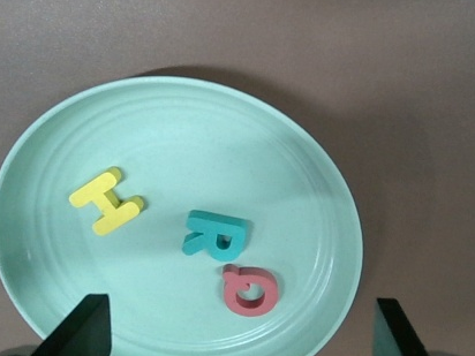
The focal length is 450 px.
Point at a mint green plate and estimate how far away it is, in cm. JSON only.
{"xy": [37, 169], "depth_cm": 24.0}
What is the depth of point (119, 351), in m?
0.28
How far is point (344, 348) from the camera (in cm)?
29.5
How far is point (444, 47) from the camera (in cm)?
22.6
